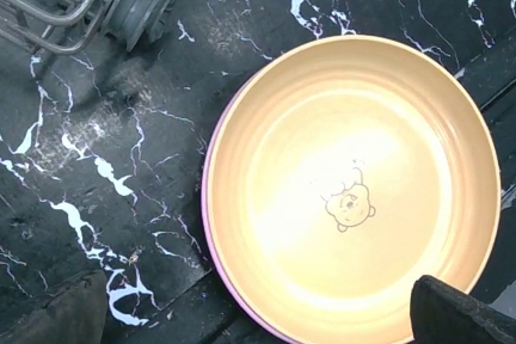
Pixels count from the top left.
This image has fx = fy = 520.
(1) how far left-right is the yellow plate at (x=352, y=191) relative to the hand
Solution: Looks like 6.2 cm right.
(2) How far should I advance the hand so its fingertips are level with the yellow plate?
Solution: Looks like 15.7 cm.
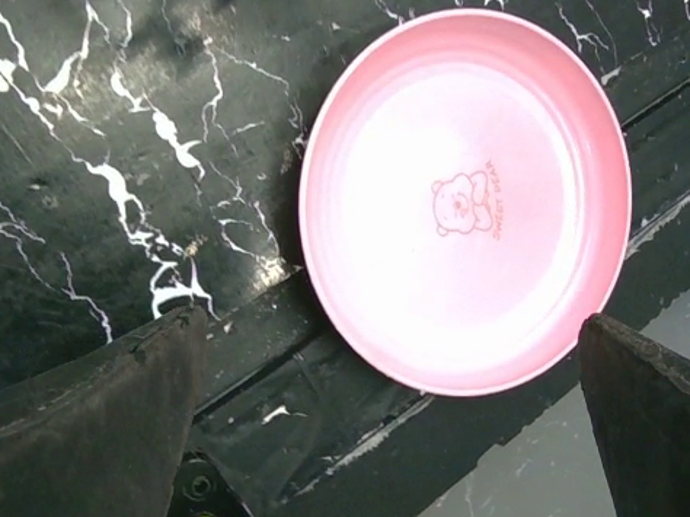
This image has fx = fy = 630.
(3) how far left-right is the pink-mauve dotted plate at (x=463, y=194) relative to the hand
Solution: Looks like 3.8 cm right.
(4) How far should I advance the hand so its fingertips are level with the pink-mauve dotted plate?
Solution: Looks like 16.4 cm.
